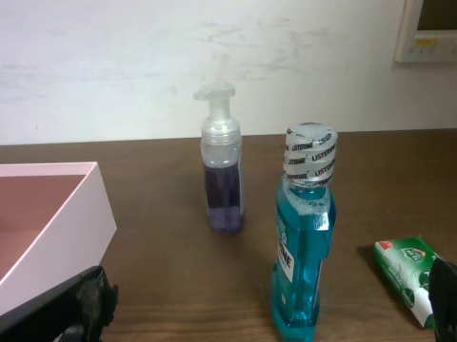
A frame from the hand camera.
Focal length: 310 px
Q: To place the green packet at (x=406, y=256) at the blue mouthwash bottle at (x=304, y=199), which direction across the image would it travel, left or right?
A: left
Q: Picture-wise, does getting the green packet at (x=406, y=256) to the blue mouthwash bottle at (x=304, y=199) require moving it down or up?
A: up
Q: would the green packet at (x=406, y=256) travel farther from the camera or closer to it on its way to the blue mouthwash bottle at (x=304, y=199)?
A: closer
